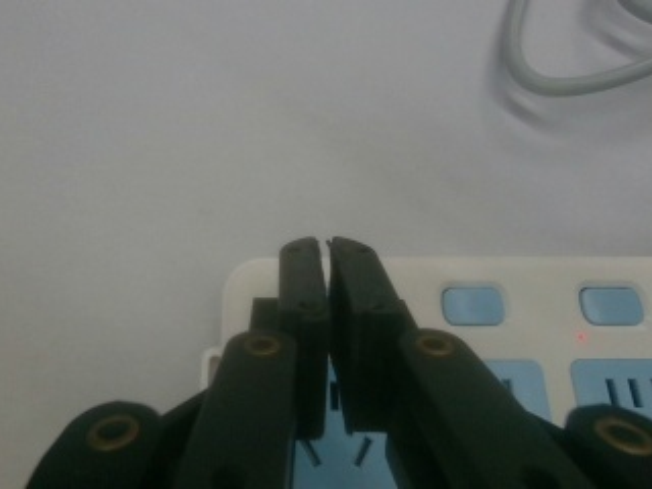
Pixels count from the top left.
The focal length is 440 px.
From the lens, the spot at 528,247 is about 17.8 cm away.
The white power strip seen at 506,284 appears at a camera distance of 14.0 cm.
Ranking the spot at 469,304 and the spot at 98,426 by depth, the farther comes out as the spot at 469,304.
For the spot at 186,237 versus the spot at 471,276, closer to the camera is the spot at 471,276.
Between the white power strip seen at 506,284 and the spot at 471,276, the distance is 1.1 cm.
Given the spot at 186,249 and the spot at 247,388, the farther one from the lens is the spot at 186,249.
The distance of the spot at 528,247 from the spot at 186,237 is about 13.1 cm.
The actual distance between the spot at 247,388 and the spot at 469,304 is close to 9.3 cm.
